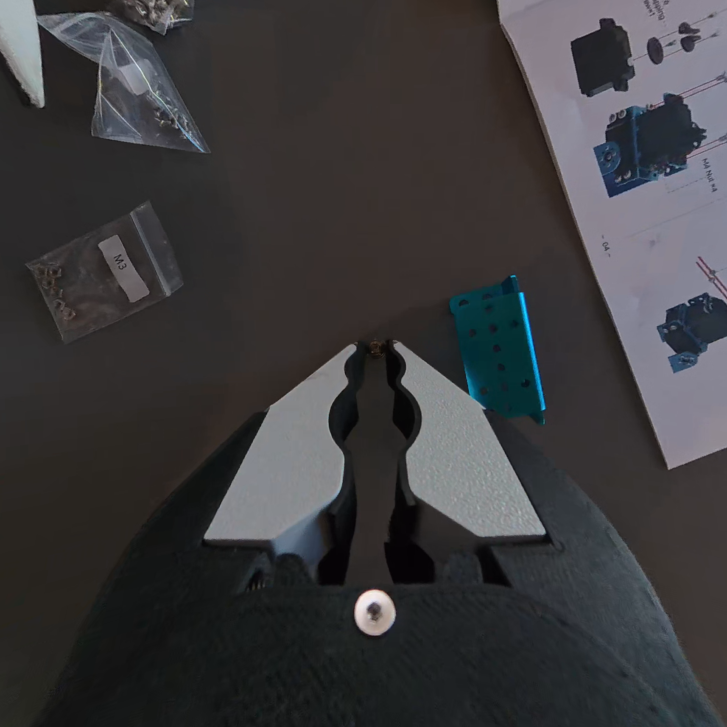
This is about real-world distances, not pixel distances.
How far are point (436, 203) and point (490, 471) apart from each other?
123 mm

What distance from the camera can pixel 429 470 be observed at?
7.6 centimetres

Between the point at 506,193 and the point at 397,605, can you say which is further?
the point at 506,193

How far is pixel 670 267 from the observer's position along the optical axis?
14.5 centimetres

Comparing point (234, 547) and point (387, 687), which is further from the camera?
point (234, 547)

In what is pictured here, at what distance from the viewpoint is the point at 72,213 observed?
6.44 inches

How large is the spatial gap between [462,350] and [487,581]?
3.05 inches

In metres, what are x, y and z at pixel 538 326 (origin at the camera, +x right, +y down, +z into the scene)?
(0.080, -0.016, 0.150)

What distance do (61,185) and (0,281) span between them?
0.052 m

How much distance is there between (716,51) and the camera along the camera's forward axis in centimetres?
14.1

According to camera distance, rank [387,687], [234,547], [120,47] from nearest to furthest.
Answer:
1. [387,687]
2. [234,547]
3. [120,47]

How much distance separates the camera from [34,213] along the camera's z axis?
0.165 meters

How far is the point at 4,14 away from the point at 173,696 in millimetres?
140

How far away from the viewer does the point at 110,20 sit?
14.3 cm

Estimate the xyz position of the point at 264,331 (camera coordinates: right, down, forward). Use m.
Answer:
(-0.044, -0.014, 0.159)

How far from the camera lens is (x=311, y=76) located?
0.155 metres

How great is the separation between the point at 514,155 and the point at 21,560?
0.295 meters

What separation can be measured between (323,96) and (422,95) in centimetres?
4.3

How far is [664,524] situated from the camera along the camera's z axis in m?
0.147

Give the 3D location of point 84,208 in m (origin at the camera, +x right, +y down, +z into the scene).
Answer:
(-0.124, -0.068, 0.163)

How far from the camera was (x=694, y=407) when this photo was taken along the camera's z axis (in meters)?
0.145

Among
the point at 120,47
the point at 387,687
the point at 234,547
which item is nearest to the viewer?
the point at 387,687

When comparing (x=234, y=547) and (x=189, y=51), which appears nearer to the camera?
(x=234, y=547)
